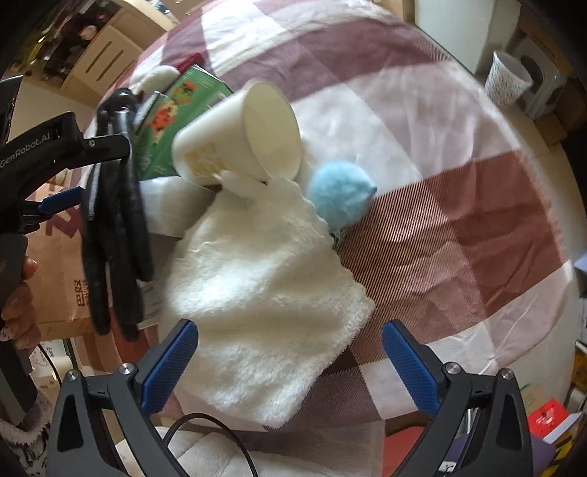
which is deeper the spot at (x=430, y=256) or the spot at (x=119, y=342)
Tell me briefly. Farther: the spot at (x=119, y=342)
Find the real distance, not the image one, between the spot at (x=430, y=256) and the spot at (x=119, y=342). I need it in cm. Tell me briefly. I'd say 36.7 cm.
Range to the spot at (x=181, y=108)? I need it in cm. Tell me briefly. The spot at (x=181, y=108) sits about 15.1 cm away.
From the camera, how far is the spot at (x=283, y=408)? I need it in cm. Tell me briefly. The camera is 11.2 cm from the spot at (x=283, y=408).
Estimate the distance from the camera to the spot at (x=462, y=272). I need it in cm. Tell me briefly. 11.7 cm.
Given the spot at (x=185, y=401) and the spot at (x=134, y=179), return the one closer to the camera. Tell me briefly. The spot at (x=134, y=179), I think.
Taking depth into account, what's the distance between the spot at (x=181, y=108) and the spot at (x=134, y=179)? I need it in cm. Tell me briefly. About 8.3 cm.
